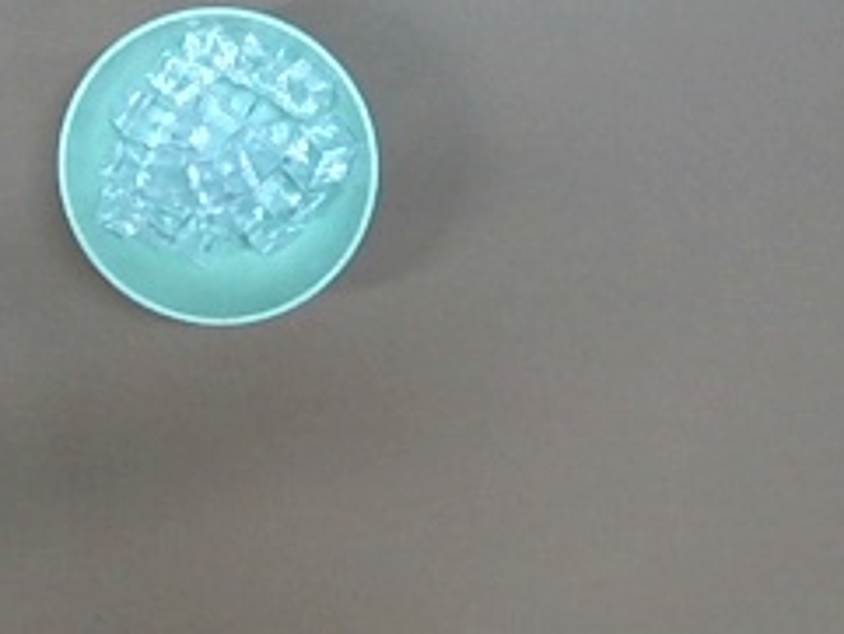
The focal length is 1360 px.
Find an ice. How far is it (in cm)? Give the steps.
Pixel: (225, 152)
Edge pixels: (115, 111), (338, 185)
Size in pixels = √((338 − 115)² + (185 − 111)²) = 235 px
Real size ≈ 10.2 cm
Depth = focal length × real size ÷ size in pixels = 1360 × 10.2 ÷ 235 = 59.0 cm
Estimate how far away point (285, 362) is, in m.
0.631
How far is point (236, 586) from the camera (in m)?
0.648
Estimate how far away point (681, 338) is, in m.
0.628
